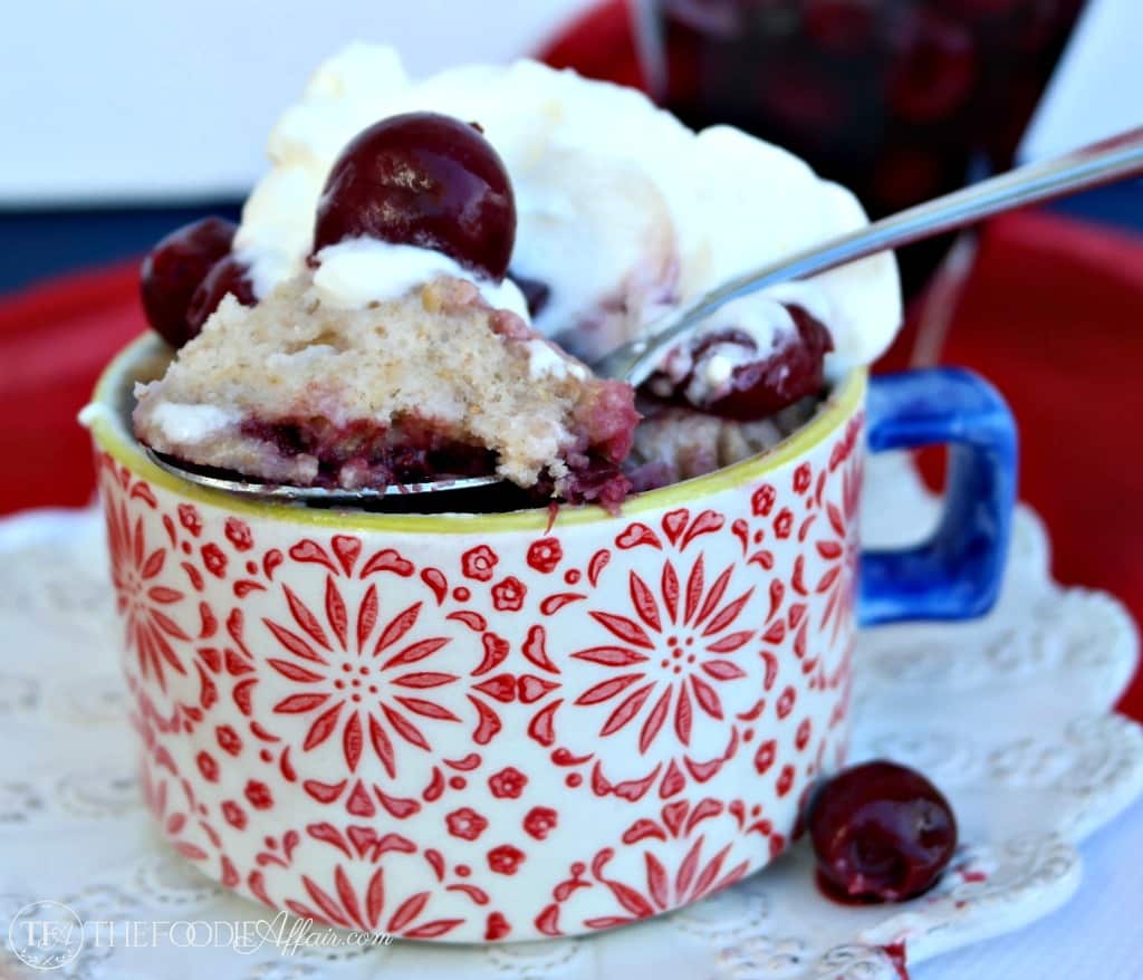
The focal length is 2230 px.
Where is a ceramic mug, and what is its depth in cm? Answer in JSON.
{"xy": [520, 668], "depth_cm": 25.5}
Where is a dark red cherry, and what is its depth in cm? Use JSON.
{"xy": [423, 192], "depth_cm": 25.6}
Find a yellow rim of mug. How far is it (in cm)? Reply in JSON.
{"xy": [444, 522], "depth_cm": 24.9}
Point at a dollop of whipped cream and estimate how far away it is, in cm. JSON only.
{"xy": [577, 208], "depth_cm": 28.0}
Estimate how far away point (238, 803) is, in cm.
27.3
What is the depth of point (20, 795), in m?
0.30
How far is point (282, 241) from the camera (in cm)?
28.0
